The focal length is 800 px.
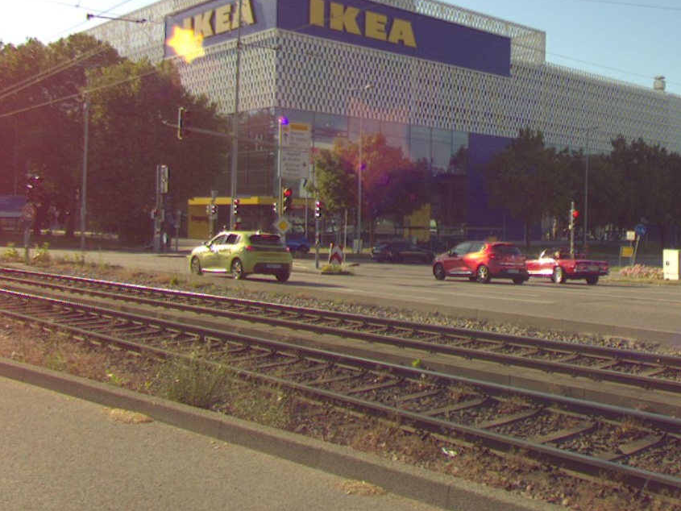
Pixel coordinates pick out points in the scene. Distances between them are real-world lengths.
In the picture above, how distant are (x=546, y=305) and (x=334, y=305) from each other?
4.33 m

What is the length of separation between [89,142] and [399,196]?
28426 millimetres

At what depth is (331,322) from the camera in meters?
14.5

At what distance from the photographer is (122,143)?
7155 cm

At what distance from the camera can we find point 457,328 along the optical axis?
1281cm

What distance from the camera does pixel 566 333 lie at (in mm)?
12449

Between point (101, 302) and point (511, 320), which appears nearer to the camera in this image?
point (511, 320)

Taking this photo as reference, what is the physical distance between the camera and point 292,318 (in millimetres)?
13703

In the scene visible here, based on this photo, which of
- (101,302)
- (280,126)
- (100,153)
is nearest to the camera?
(101,302)

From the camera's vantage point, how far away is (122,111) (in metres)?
74.1

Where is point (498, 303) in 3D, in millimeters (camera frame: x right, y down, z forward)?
(3237, 959, 16269)

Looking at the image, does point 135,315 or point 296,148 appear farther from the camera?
point 296,148

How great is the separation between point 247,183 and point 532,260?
16.6m

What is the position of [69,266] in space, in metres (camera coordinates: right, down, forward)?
(-9.71, 0.35, 30.69)

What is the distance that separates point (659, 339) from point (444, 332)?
11.0 feet

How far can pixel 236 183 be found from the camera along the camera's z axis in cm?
4113

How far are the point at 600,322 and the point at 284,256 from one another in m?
13.5

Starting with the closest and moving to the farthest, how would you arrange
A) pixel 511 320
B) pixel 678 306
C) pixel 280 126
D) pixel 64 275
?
pixel 511 320 → pixel 678 306 → pixel 64 275 → pixel 280 126

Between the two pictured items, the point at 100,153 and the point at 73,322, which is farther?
the point at 100,153

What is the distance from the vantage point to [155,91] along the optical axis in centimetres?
7266

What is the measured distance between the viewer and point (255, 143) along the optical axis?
34.6 m

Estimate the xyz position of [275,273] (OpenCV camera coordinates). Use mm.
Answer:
(-1913, 518, 24701)

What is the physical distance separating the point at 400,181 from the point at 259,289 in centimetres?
5785
